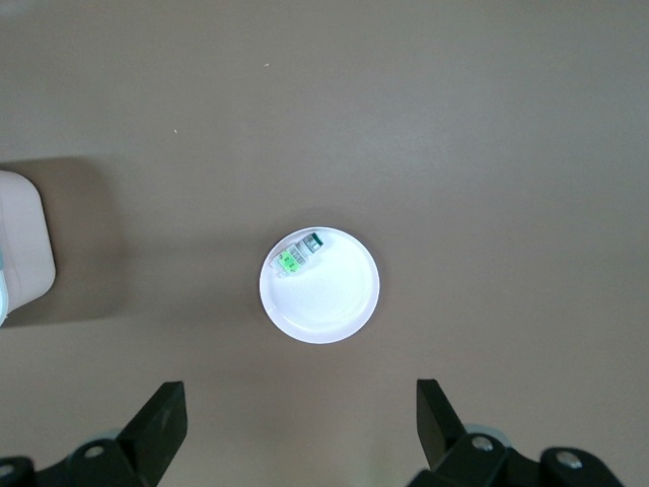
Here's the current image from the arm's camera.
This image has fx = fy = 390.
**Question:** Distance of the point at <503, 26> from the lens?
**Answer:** 56.0 cm

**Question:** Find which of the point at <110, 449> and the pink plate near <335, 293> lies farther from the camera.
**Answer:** The pink plate near <335, 293>

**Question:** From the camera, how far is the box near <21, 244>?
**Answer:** 53.4 cm

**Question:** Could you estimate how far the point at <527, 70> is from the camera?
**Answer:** 56.9 cm

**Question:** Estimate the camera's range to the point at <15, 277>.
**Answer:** 51.5 cm

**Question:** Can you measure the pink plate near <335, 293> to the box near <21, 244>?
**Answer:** 44.8 cm

